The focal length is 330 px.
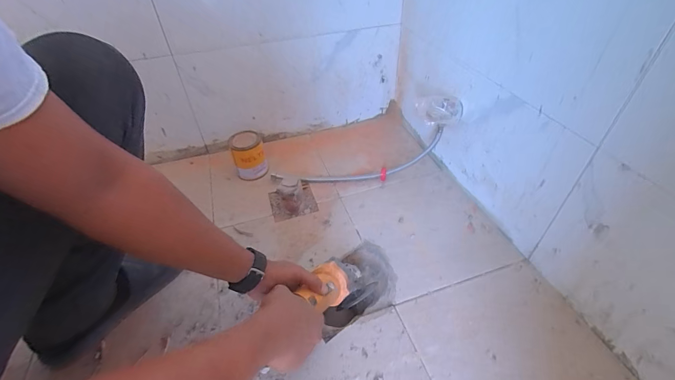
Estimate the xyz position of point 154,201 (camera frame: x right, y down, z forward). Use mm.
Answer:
(-209, 13, 373)

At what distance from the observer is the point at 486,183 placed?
2.313 feet

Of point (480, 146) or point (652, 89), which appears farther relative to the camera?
point (480, 146)

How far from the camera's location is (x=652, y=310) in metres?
0.446

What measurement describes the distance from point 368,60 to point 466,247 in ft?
1.895

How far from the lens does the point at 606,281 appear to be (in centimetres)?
50.4

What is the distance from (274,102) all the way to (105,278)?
23.64 inches

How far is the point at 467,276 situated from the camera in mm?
622

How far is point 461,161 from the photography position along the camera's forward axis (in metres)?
0.782

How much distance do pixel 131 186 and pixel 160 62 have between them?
0.572m

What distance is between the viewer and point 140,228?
1.215 ft

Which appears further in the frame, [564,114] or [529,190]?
[529,190]

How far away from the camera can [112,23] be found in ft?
2.375

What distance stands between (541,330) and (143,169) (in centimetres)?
64.4

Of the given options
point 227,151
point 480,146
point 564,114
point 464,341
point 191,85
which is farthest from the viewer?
point 227,151

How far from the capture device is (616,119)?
1.391 ft

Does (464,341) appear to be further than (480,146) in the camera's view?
No

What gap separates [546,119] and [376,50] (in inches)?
20.85

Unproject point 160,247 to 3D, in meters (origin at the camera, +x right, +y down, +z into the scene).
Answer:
(-0.215, 0.069, 0.396)

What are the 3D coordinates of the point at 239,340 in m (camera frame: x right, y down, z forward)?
(-0.100, 0.154, 0.333)

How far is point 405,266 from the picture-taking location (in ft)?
2.107

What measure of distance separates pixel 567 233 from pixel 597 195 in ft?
0.298

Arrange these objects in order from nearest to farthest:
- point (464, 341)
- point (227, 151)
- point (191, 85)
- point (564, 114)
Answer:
point (564, 114)
point (464, 341)
point (191, 85)
point (227, 151)
